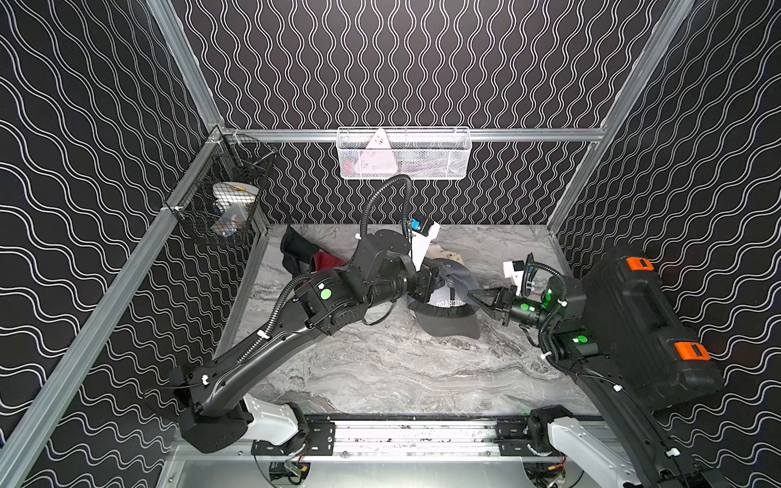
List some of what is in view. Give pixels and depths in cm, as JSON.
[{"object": "black orange tool case", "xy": [625, 294], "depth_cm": 76.0}]
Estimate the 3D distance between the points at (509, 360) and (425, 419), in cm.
30.0
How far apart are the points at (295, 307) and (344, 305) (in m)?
0.073
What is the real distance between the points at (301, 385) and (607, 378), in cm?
71.5
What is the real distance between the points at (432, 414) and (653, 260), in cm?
68.8
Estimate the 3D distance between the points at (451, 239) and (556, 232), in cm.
45.5
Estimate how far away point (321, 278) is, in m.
0.450
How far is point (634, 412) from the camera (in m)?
0.458
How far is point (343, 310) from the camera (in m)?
0.413
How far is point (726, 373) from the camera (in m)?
0.592
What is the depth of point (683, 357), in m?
0.617
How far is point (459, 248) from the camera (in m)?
1.170
